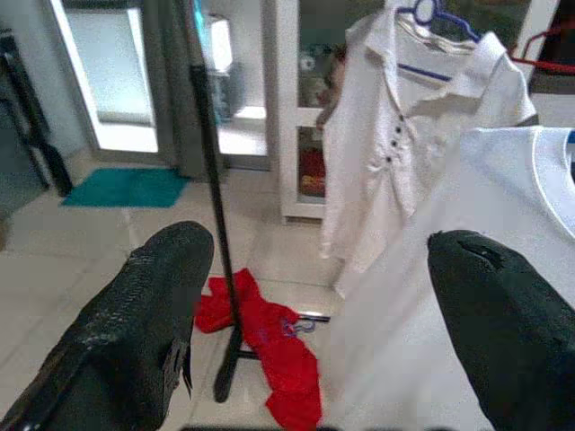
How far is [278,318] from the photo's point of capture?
96.4cm

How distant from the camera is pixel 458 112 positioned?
0.510 meters

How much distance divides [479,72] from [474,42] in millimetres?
44

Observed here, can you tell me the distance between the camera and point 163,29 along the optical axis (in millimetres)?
1208

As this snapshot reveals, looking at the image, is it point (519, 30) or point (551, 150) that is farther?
point (519, 30)

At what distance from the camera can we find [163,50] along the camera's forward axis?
123.8 cm

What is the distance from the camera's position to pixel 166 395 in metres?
0.071

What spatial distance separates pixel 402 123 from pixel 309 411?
0.650 m

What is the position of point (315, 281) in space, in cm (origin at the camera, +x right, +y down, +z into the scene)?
(7.5, 19.8, 111.2)

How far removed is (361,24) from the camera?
58.8 centimetres

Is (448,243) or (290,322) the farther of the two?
(290,322)

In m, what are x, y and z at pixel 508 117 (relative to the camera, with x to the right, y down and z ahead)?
(0.278, -0.127, 0.462)

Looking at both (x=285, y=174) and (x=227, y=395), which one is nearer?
(x=227, y=395)

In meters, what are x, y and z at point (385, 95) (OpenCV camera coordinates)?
(0.153, -0.196, 0.587)

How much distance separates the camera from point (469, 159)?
1.123 ft

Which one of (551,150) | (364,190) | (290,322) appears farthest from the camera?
(290,322)

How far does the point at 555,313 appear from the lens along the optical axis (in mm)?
62

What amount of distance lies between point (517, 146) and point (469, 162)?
0.045 m

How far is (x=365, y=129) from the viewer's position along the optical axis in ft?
2.103

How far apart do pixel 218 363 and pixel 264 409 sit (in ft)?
0.534

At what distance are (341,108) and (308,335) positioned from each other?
61.4 cm

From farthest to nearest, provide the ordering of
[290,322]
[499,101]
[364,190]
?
[290,322] → [364,190] → [499,101]

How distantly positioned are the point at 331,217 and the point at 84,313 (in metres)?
0.737
